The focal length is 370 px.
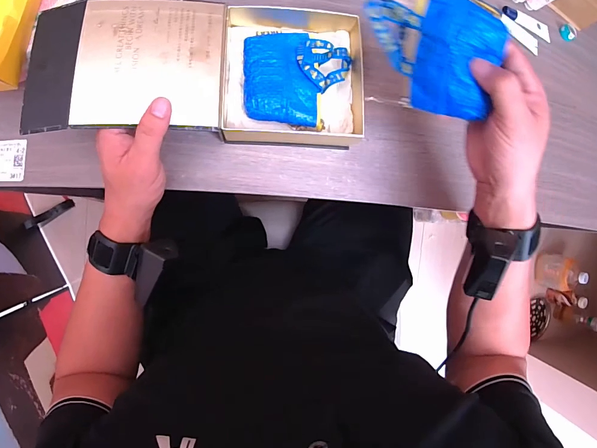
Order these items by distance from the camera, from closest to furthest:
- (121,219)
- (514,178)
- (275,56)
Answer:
(514,178), (121,219), (275,56)

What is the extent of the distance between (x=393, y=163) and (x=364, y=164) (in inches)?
1.29

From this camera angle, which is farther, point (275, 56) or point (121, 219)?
point (275, 56)

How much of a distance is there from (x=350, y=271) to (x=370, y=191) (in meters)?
0.129

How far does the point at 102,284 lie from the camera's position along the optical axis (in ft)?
1.047

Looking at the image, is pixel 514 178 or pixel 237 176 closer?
pixel 514 178

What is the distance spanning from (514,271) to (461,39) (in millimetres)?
218

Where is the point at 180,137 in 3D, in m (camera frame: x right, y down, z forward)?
(-0.120, -0.090, 0.362)

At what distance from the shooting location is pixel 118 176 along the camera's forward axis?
280mm

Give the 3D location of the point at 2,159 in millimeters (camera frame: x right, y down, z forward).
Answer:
(-341, -82, 327)

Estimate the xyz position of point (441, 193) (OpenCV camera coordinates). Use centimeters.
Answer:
(16.1, -3.5, 39.4)

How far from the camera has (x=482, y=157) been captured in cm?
26.9

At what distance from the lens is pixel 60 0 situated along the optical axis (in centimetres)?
27.9

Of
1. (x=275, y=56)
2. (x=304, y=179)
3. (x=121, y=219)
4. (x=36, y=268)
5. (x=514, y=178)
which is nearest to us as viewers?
(x=514, y=178)

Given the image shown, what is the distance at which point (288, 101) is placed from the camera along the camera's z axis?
33.9 cm

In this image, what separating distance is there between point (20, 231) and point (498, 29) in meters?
1.095

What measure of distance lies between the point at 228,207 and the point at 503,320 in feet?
1.432

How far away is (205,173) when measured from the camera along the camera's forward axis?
36.4 centimetres

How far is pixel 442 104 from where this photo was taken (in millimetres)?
264

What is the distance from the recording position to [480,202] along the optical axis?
0.981 feet

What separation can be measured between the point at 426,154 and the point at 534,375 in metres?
0.675

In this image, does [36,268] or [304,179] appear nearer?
[304,179]

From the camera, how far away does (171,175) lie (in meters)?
0.358
